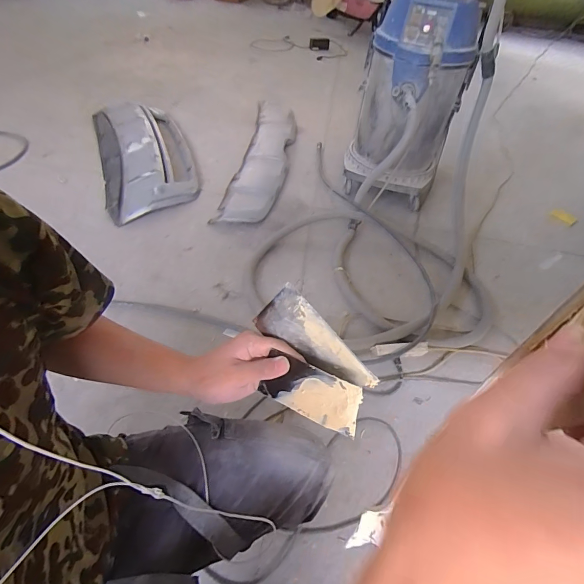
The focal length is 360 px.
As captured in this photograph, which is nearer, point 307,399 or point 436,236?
point 307,399

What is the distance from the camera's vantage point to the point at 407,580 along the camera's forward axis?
0.401ft

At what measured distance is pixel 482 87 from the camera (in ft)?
4.249

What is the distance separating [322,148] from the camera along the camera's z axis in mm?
1812

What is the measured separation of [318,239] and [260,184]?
0.435m

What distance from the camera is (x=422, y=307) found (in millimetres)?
1137

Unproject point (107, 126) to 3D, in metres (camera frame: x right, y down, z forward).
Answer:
(-0.924, -0.827, 1.787)

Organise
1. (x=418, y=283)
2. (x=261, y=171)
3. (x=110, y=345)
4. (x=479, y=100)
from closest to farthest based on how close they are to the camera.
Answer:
(x=110, y=345), (x=418, y=283), (x=479, y=100), (x=261, y=171)

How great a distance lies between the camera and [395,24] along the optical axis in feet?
3.881

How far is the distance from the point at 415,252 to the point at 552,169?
3.615 ft

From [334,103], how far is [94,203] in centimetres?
143.5

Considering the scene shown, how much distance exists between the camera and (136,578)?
16.16 inches

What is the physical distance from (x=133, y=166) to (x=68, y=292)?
1373 mm

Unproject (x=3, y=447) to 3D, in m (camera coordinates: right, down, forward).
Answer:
(-0.199, 0.107, 0.247)

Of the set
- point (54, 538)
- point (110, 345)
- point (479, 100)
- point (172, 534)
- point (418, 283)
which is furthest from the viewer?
point (479, 100)

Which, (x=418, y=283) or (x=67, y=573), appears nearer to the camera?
(x=67, y=573)

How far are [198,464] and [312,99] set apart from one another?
212.5 cm

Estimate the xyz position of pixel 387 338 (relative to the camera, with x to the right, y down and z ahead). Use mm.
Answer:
(284, 139, 1060)

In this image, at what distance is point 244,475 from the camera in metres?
0.570

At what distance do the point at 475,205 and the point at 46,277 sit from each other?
196.3 centimetres

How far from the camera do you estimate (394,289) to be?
1.246 meters

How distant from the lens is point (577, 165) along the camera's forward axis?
5.603ft

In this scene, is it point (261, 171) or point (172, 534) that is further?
point (261, 171)
